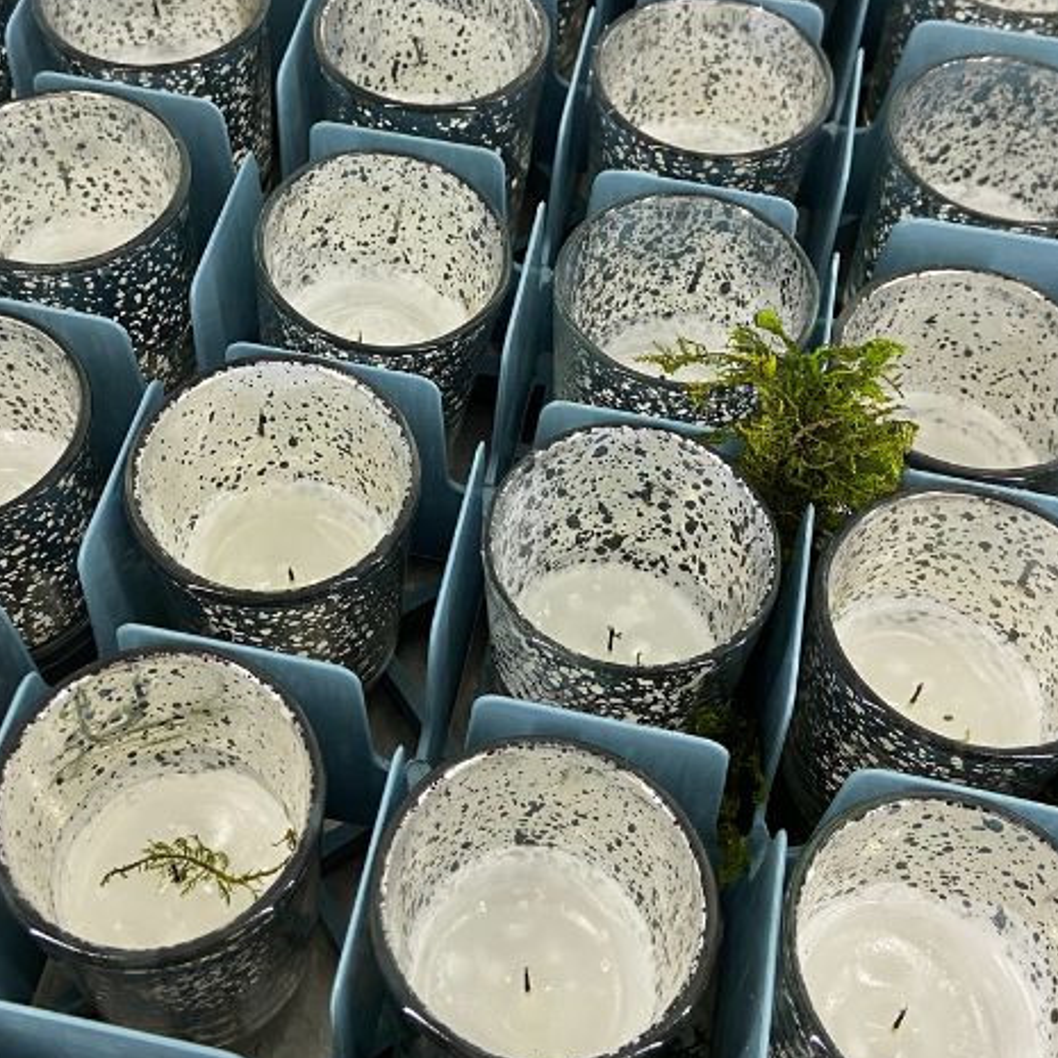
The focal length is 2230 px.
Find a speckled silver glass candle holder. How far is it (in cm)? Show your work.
Pixel: (180, 804)
Endpoints: (121, 658), (217, 1040)
Size in pixels = √((217 − 121)² + (1040 − 658)²) = 394 px
Actual size ≈ 7.3 cm
Depth = focal length × actual size ÷ size in pixels = 2230 × 7.3 ÷ 394 = 41.3 cm
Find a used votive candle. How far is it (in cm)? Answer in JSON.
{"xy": [938, 997], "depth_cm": 41.3}
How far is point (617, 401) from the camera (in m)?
0.448
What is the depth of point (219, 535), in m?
0.476
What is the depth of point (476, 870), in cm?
41.9
